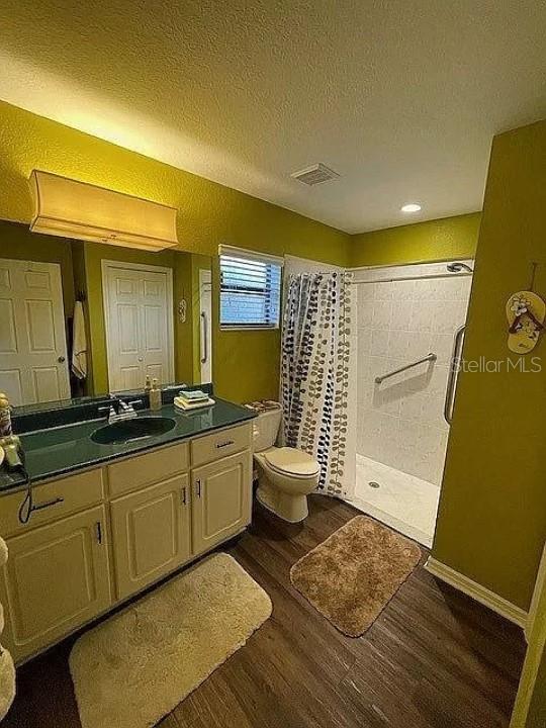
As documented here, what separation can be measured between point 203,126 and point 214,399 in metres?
1.54

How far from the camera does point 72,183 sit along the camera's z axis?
143 cm

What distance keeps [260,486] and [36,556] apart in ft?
4.95

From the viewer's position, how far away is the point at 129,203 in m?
1.62

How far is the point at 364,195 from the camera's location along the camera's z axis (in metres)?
2.15

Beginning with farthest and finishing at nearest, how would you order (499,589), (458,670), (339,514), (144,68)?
(339,514), (499,589), (458,670), (144,68)

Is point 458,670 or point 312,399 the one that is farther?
point 312,399

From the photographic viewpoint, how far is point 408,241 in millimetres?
2719

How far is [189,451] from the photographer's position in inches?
63.2

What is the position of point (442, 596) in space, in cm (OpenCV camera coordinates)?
(91, 124, 166)

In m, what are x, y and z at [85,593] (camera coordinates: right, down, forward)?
(-0.80, 0.98, 1.33)

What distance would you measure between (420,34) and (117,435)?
208 cm

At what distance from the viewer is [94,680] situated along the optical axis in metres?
1.22

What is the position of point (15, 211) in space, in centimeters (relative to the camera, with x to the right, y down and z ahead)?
(-117, -69, 141)

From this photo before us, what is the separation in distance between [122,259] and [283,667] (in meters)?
2.13

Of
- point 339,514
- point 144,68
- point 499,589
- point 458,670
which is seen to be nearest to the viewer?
point 144,68

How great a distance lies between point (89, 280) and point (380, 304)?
97.3 inches

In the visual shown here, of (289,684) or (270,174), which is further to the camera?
(270,174)

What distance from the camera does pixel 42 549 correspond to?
1.19m

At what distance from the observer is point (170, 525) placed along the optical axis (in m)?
1.58

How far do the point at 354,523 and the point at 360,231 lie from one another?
2.57 meters

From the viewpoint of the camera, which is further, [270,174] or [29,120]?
[270,174]

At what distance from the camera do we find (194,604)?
5.08ft
